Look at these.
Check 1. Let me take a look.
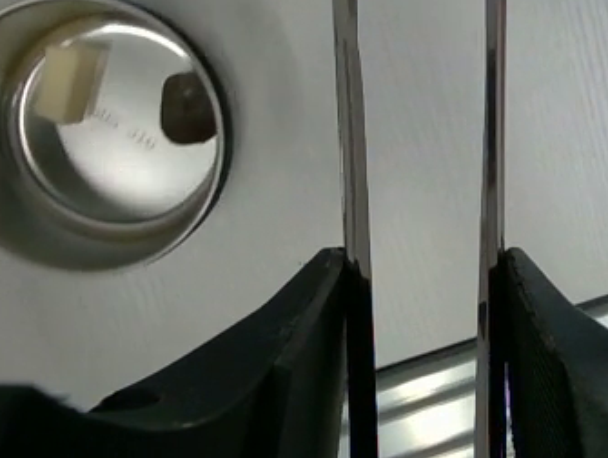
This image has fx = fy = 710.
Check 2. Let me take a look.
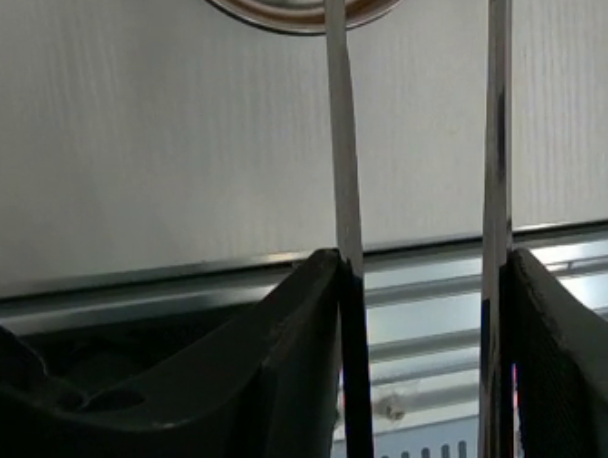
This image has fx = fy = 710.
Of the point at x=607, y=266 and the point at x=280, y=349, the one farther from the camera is the point at x=607, y=266.
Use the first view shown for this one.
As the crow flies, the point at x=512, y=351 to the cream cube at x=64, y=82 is 10.9 inches.
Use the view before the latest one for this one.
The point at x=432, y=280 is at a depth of 14.9 inches.
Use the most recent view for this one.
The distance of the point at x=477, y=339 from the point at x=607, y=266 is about 3.2 inches.
